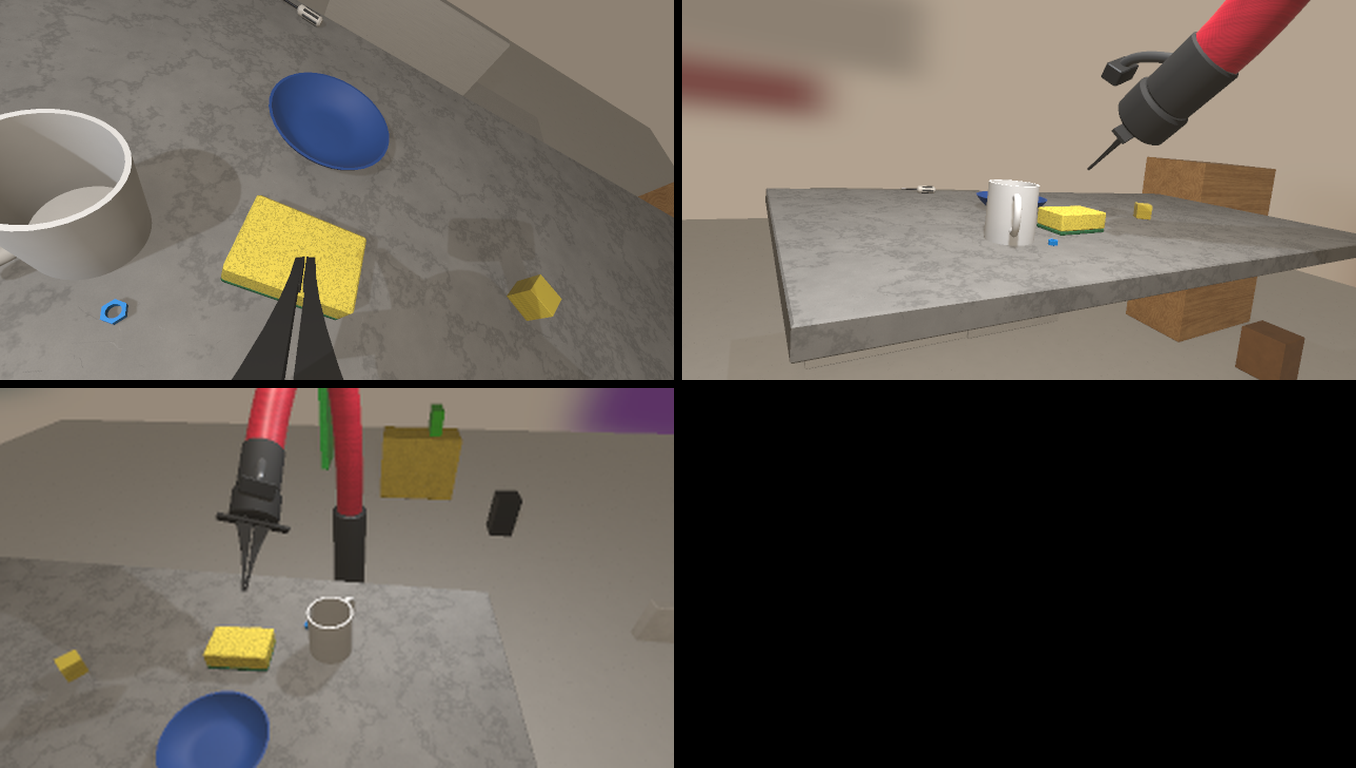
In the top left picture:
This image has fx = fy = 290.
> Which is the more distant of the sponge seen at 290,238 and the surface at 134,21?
surface at 134,21
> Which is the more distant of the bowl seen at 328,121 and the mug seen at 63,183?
bowl
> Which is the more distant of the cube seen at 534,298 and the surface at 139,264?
cube seen at 534,298
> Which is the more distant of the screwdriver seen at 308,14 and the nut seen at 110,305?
screwdriver
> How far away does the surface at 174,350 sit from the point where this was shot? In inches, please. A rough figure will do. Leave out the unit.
7
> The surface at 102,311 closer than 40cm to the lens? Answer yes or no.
yes
